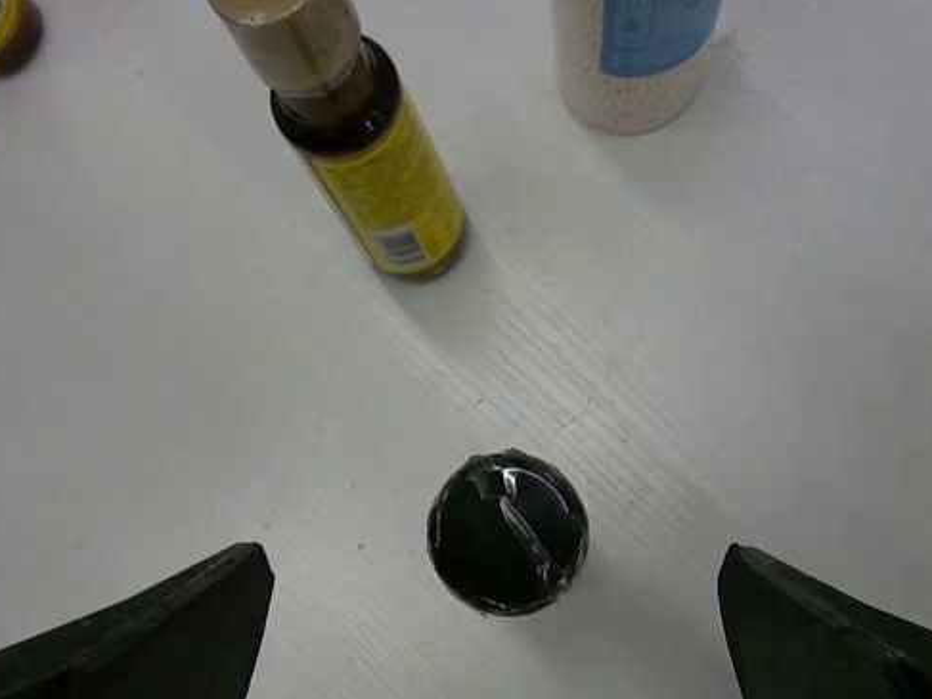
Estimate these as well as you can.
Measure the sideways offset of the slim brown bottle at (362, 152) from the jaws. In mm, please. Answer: 36 mm left.
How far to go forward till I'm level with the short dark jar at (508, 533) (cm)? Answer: Roughly 2.5 cm.
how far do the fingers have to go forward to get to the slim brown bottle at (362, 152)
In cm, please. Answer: Roughly 11.8 cm.
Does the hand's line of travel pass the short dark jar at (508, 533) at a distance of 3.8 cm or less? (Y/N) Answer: Y.
